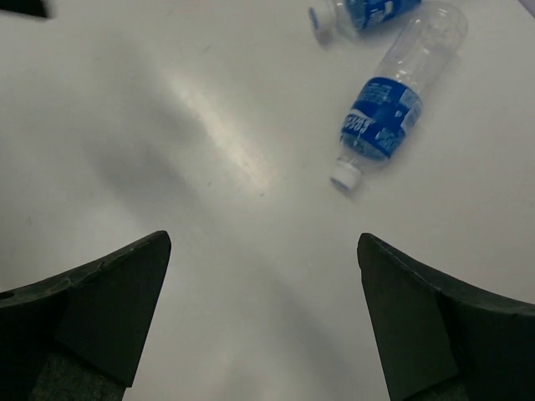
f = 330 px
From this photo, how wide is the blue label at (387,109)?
About 2.4 in

